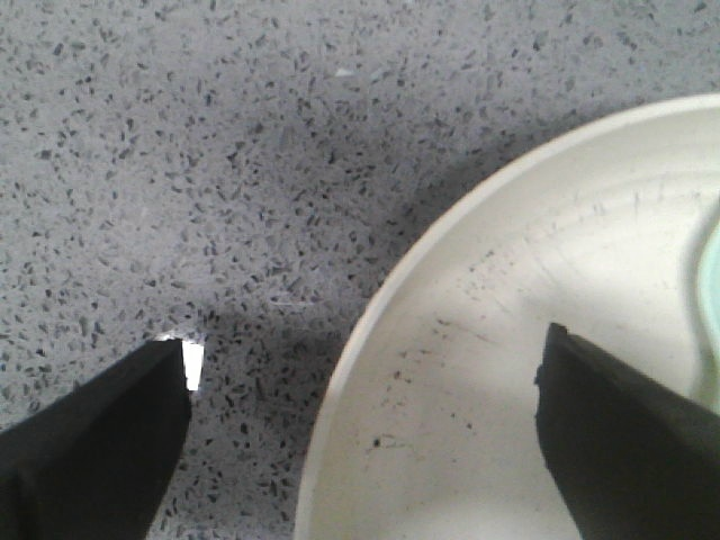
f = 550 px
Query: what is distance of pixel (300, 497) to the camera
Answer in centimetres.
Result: 11.2 centimetres
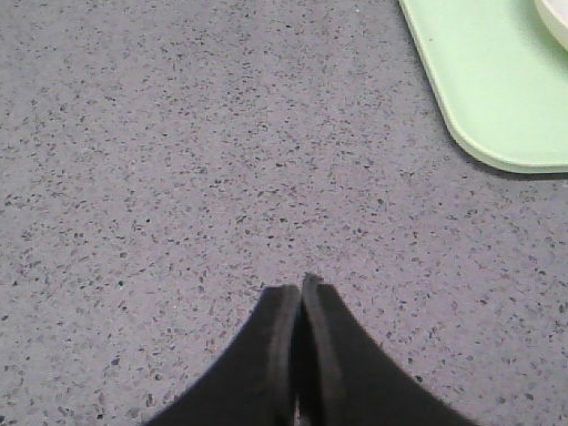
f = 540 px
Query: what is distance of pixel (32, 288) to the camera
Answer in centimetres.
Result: 22.2 centimetres
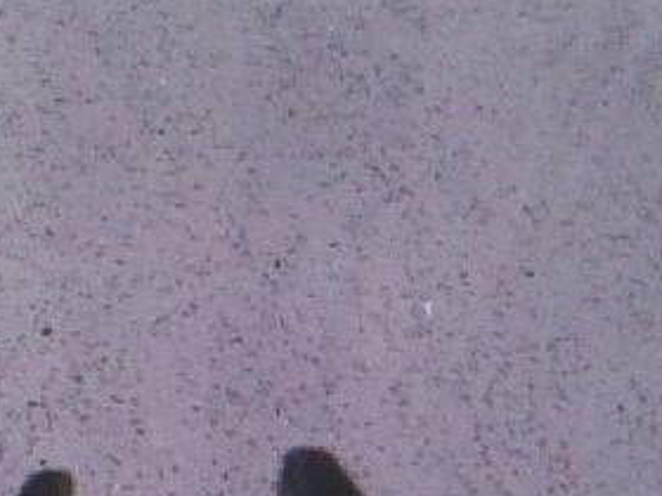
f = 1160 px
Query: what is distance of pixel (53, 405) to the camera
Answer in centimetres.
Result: 31.6 centimetres
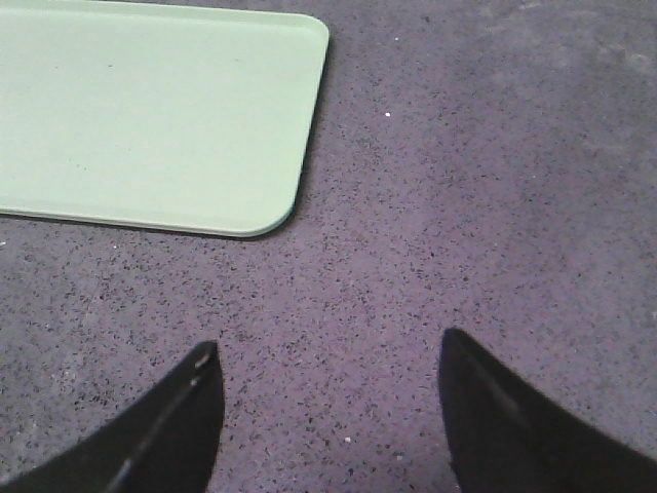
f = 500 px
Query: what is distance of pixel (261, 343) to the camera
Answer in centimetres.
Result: 30.2 centimetres
